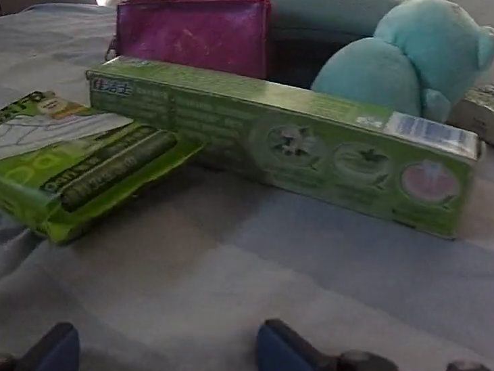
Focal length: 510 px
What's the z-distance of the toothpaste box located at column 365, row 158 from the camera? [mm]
around 201 millimeters

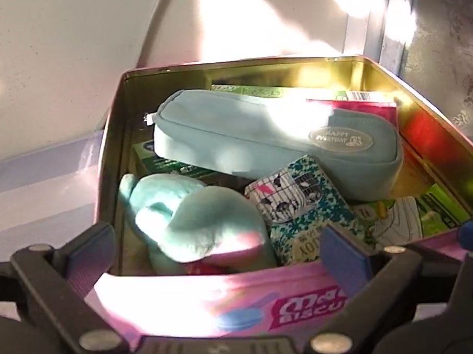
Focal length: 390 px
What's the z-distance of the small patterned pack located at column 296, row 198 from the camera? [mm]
around 259 millimeters

